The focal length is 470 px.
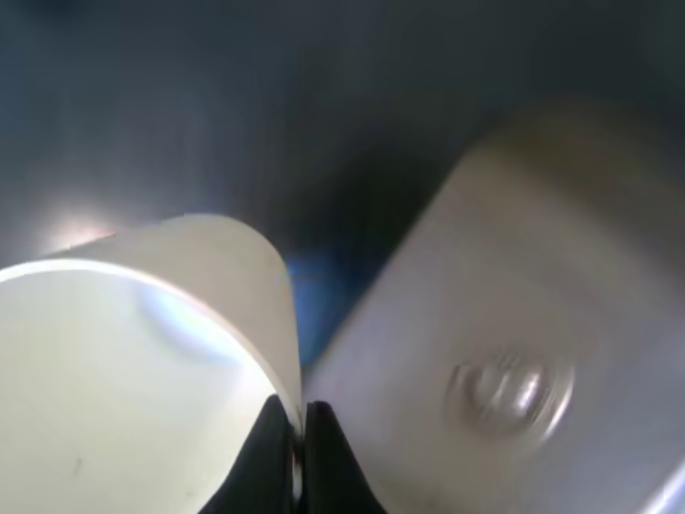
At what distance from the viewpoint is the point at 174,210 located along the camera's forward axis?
256mm

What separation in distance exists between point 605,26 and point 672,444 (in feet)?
0.81

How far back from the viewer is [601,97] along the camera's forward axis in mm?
266

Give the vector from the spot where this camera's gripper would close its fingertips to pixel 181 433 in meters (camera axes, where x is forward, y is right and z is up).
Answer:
(0.026, -0.035, -0.017)

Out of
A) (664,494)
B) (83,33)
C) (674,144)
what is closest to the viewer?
(83,33)

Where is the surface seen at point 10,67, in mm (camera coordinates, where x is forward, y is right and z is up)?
(240, -183, 105)

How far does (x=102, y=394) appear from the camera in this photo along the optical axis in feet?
0.38

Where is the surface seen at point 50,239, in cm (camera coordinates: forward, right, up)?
(25.3, -16.8, 1.0)

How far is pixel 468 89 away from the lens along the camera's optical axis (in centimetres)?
26.0

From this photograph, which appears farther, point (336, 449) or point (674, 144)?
point (674, 144)

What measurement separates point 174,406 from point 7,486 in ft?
0.16

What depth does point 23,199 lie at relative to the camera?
0.25m

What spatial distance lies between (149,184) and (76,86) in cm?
6.6

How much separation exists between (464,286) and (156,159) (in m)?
0.19

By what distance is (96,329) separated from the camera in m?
0.12

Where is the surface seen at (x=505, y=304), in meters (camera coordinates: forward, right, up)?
(0.279, 0.093, -0.028)

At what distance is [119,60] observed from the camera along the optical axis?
0.24 m

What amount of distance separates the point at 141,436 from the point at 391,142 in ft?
0.65

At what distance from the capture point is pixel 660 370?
29.3 cm

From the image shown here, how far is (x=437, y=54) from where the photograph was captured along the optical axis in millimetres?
256

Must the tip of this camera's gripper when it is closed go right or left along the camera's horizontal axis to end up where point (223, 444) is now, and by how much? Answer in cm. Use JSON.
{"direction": "left", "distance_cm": 2.3}

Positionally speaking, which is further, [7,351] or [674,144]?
[674,144]

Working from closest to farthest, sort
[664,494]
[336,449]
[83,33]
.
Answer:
1. [336,449]
2. [83,33]
3. [664,494]

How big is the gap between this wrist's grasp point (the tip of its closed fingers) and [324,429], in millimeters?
17

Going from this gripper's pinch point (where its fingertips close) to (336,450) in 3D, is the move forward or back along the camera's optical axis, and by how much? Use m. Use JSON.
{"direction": "back", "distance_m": 0.023}

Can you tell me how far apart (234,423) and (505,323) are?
7.69 inches
